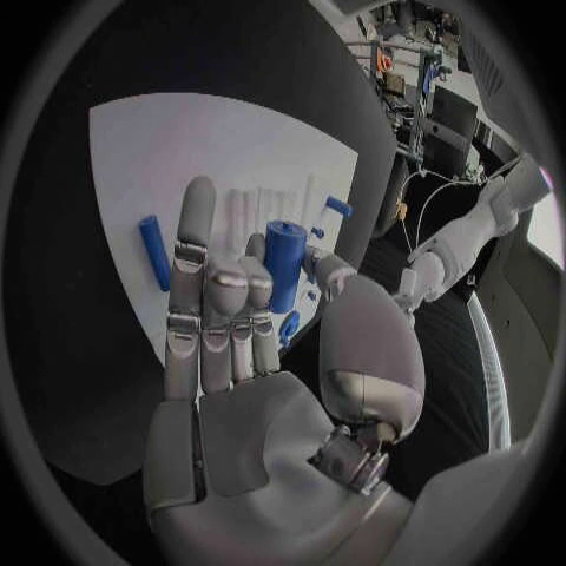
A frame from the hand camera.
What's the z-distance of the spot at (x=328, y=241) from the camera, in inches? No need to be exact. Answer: 12 in
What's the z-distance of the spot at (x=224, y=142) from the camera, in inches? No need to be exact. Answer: 4 in
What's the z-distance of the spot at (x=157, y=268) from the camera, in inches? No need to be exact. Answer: 4 in
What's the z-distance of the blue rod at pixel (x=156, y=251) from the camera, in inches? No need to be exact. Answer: 4 in
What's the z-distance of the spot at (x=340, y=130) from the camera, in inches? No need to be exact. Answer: 8 in
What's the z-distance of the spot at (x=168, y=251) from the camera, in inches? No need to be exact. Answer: 4 in
